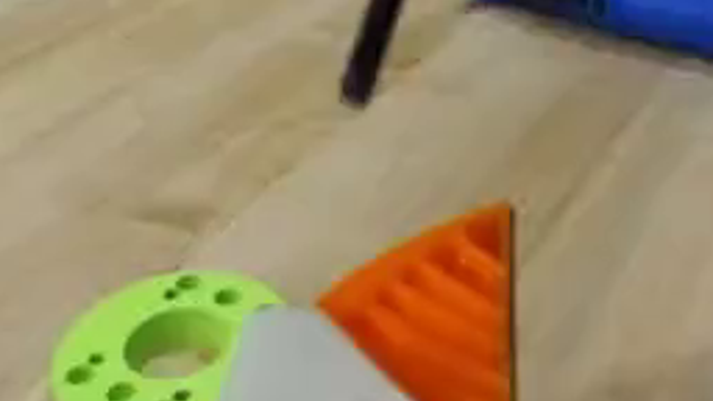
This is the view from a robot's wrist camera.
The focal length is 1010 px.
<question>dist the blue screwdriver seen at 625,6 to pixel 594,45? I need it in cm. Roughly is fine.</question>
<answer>3 centimetres.</answer>
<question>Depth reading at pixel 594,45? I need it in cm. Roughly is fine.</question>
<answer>61 centimetres.</answer>
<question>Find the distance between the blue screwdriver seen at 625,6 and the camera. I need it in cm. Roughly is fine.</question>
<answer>59 centimetres.</answer>
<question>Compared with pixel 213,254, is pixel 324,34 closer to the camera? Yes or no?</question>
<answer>No.</answer>
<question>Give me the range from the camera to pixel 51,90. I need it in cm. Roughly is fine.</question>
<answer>60 centimetres.</answer>
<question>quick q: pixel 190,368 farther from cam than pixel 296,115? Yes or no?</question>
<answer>No.</answer>
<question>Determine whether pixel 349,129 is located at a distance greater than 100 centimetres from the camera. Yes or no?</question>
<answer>No.</answer>
